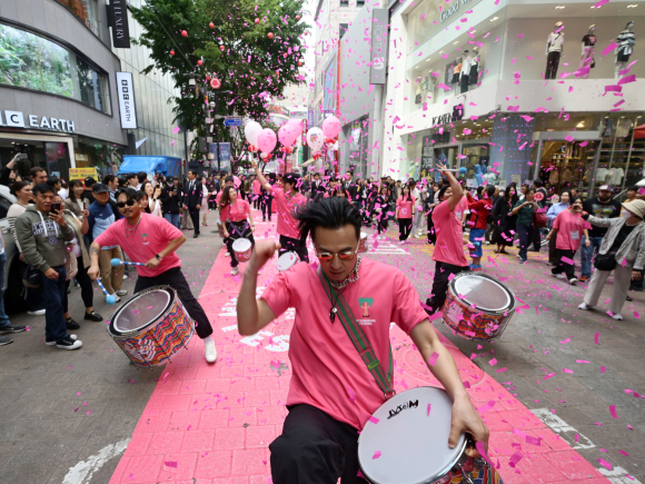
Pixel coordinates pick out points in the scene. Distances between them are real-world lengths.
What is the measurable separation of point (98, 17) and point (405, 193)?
67.1 ft

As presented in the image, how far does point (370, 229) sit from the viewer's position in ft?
45.5

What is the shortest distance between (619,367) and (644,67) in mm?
13005

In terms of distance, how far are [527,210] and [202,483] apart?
368 inches

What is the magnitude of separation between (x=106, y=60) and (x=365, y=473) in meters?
25.3

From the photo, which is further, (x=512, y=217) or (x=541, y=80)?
(x=541, y=80)

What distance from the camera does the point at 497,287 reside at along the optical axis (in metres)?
4.04

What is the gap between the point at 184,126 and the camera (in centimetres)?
2297

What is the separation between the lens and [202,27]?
1772 centimetres

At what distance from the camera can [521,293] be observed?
6605mm

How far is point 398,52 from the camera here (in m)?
21.6

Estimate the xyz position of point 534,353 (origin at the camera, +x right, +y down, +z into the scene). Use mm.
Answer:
(2521, 1325, 4334)

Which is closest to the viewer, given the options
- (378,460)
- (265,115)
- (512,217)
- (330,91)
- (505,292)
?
(378,460)

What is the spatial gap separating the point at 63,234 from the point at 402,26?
73.6ft

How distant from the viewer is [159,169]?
1868 centimetres

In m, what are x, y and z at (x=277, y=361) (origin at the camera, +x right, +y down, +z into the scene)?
(-0.51, 1.33, 4.02)

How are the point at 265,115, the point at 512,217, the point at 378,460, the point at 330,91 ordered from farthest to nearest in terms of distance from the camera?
the point at 330,91 → the point at 265,115 → the point at 512,217 → the point at 378,460

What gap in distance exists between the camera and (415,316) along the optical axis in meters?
1.73

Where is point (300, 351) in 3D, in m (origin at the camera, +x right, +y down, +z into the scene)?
(-0.11, 0.54, 1.80)

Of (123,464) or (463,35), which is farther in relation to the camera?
(463,35)

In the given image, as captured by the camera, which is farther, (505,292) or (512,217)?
(512,217)

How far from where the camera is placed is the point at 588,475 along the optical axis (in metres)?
2.51

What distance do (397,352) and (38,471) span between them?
340cm
